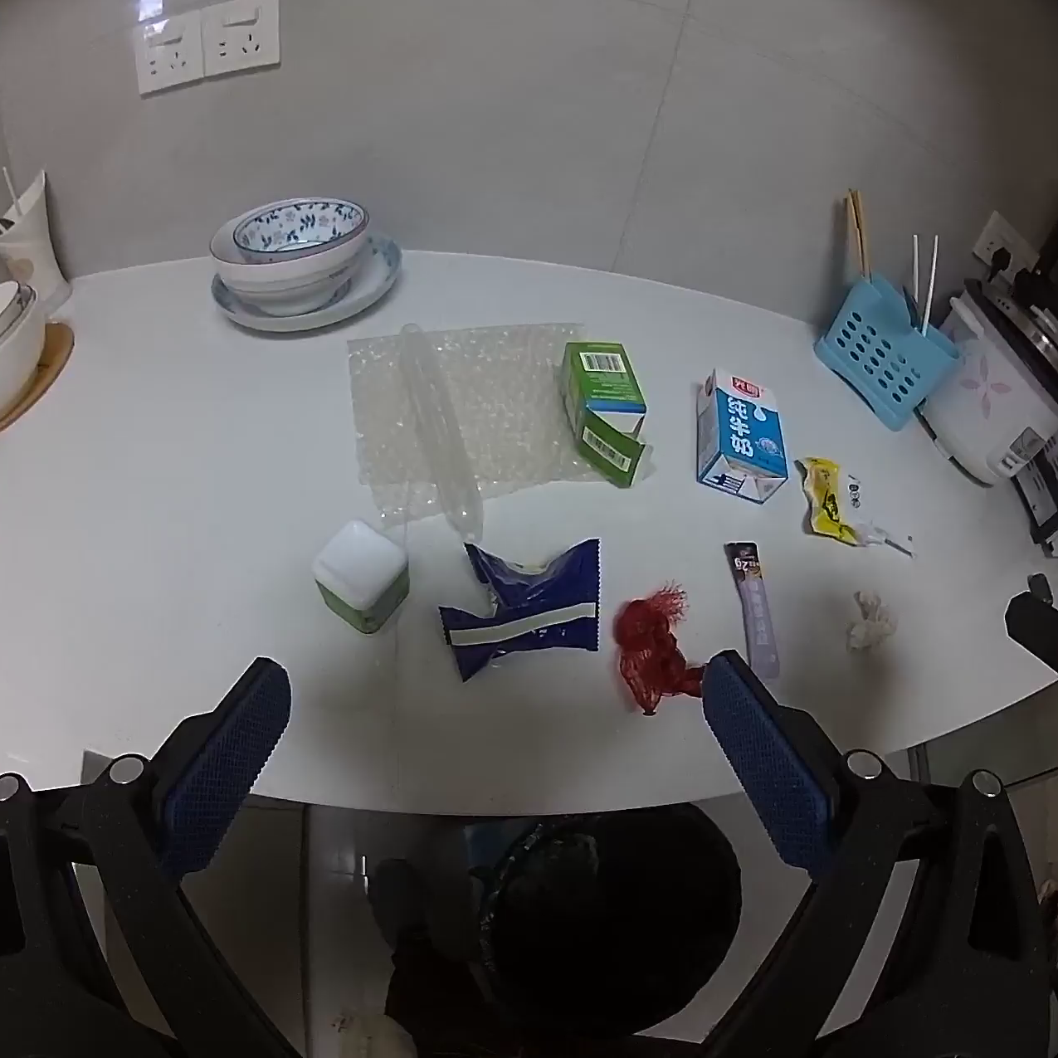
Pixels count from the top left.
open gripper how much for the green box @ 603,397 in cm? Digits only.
6
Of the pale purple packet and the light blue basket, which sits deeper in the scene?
light blue basket
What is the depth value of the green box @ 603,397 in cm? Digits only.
35
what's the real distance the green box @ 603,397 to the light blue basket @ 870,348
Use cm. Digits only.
41
